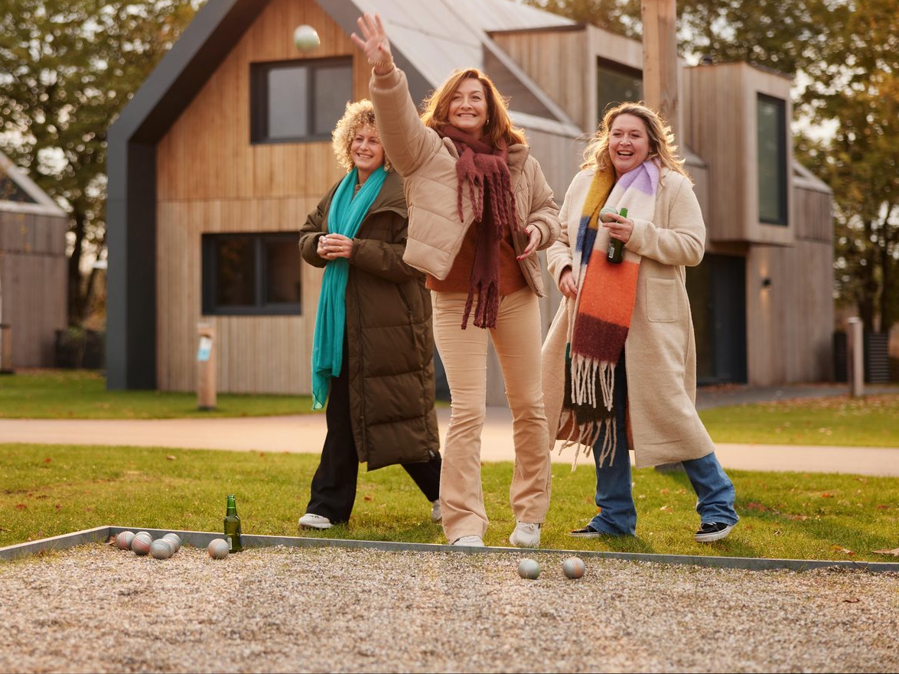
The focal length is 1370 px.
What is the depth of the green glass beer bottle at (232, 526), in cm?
568.4
